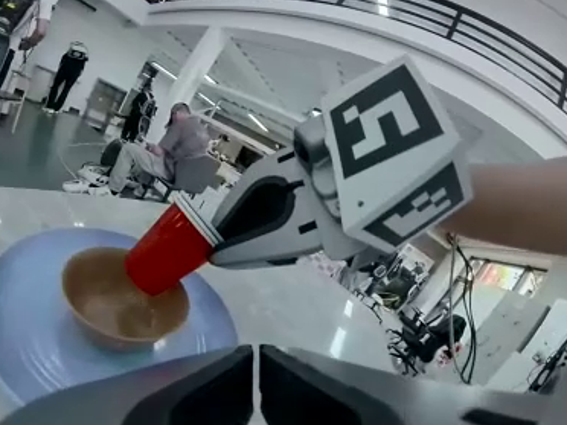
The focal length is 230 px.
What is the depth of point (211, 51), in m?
2.602
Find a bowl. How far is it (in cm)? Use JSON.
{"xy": [121, 319], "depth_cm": 20.7}
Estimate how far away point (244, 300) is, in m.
0.387
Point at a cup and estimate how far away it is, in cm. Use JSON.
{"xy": [182, 239], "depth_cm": 18.6}
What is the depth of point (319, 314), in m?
0.504
